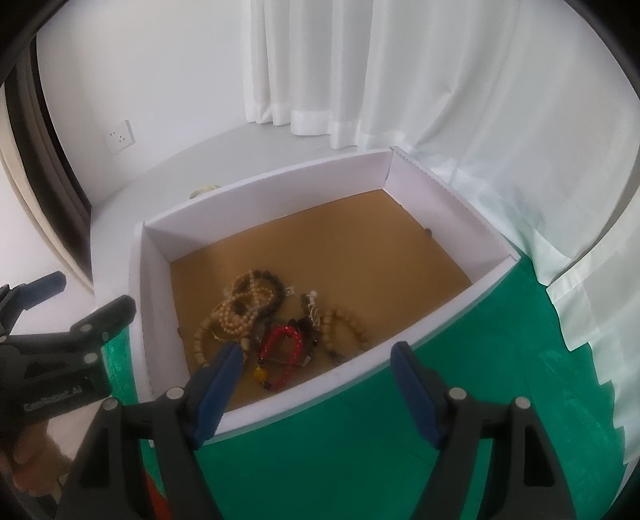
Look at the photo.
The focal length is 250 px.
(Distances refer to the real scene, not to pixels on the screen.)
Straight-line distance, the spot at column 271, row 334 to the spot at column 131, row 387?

23.1 cm

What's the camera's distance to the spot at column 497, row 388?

25.5 cm

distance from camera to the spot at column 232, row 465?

21.1 cm

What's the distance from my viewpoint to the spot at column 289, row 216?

43.9 cm

